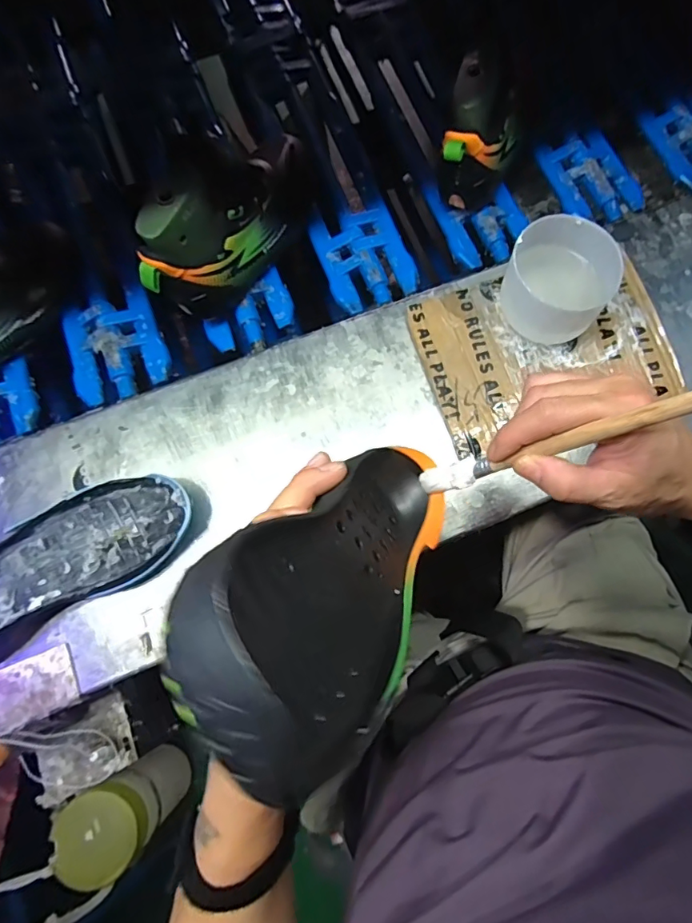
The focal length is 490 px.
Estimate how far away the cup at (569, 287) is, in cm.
44.6
